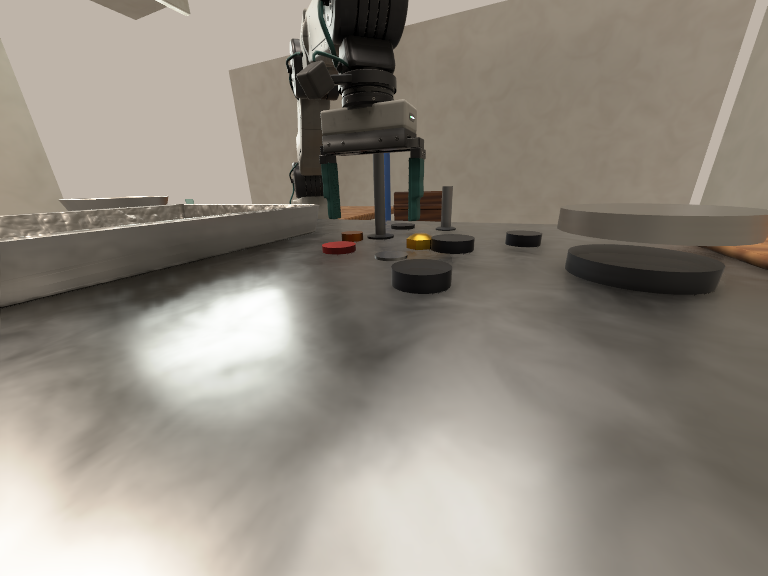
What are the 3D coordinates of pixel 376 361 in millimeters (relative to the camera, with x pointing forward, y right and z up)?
(160, -4, -42)

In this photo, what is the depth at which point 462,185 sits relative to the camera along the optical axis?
536.0cm

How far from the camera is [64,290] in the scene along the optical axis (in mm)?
283

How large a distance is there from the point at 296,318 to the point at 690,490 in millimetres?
212

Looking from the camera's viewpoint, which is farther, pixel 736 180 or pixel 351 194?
pixel 351 194

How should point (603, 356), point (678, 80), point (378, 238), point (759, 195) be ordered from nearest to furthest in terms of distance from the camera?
point (603, 356) < point (378, 238) < point (759, 195) < point (678, 80)

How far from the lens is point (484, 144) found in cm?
500.3

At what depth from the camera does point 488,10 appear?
4.40 m

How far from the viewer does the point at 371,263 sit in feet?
1.20

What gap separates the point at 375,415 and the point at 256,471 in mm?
48

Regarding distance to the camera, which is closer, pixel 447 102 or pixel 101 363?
pixel 101 363

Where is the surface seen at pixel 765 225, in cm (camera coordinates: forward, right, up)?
(21.1, 28.6, 4.7)

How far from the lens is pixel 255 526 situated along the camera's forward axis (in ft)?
0.27

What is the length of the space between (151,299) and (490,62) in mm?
6023

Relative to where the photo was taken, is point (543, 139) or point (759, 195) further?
point (543, 139)

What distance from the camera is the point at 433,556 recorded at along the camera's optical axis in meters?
0.08

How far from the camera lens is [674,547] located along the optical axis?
7.6cm

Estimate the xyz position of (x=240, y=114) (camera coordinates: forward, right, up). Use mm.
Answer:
(6776, -3451, 4173)

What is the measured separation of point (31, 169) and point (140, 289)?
5.50 meters

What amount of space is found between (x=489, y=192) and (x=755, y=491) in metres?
5.75

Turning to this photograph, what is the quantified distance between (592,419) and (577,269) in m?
0.22

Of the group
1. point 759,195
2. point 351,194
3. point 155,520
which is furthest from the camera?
point 351,194

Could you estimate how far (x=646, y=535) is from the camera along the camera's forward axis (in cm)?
7.9
